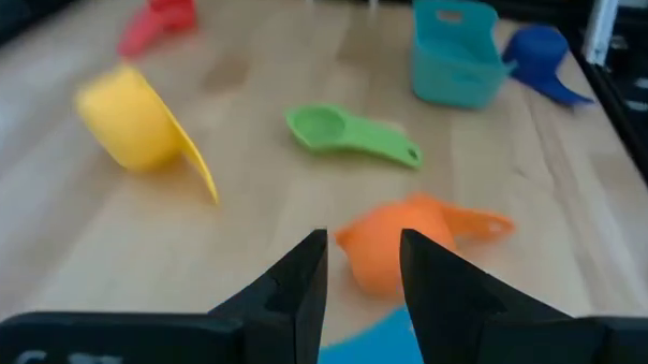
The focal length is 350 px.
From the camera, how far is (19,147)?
1.034ft

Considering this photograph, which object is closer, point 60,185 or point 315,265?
point 315,265

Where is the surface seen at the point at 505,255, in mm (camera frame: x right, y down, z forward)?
(143, 57, 268)

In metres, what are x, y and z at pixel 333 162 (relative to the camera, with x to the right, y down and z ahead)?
(0.009, -0.018, 0.324)

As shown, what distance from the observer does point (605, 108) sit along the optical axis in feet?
1.36

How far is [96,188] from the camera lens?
0.29 metres

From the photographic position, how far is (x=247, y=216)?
280 millimetres

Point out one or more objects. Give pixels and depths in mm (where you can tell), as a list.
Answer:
- orange cup (393, 248)
- light blue cup (372, 346): 214 mm

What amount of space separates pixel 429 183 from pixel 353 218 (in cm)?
8.3

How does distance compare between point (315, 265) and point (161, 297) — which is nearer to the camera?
point (315, 265)

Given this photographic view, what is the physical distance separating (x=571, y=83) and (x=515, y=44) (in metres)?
0.10

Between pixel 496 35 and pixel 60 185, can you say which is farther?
pixel 496 35

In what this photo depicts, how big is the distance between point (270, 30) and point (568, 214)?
421mm

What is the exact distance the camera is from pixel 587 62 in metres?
0.48

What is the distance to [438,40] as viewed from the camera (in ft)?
1.55

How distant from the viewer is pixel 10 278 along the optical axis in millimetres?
235

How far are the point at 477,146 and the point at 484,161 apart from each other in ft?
0.07

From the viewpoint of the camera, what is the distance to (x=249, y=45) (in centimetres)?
45.8
